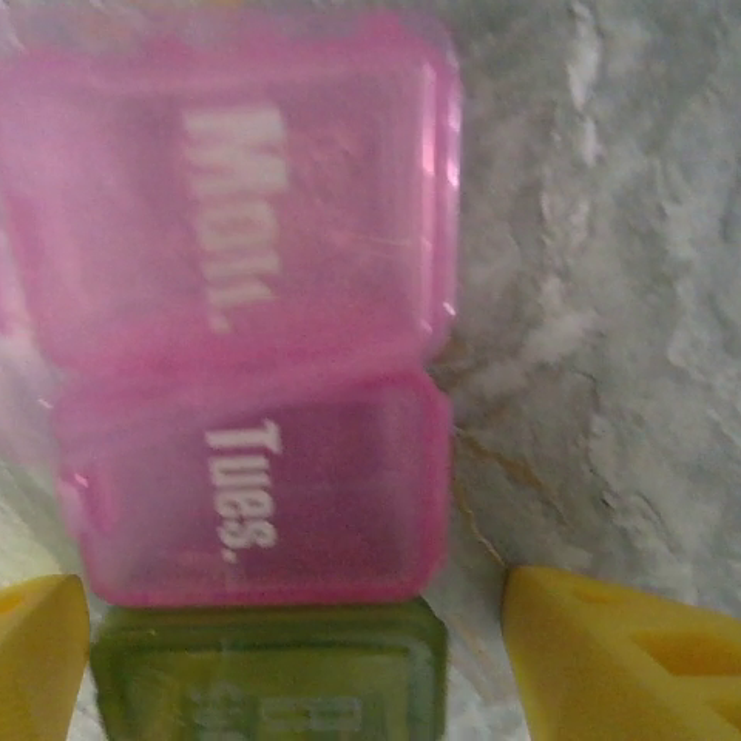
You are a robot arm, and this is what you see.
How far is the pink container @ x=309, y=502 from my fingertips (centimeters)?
3.1
